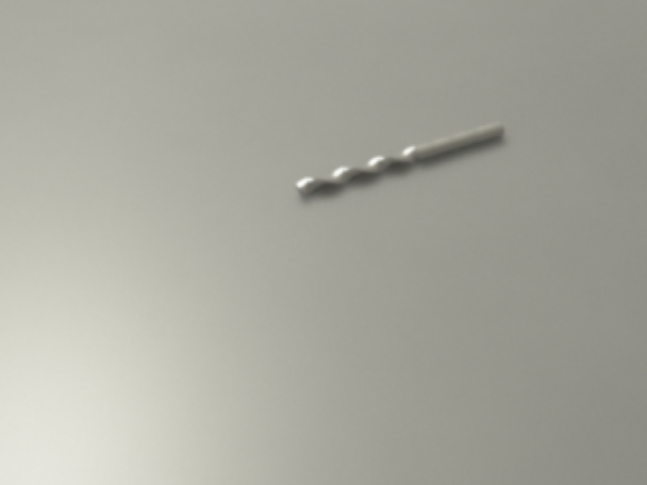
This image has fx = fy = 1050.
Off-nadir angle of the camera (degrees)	46°
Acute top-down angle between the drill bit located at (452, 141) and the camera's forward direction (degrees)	61°
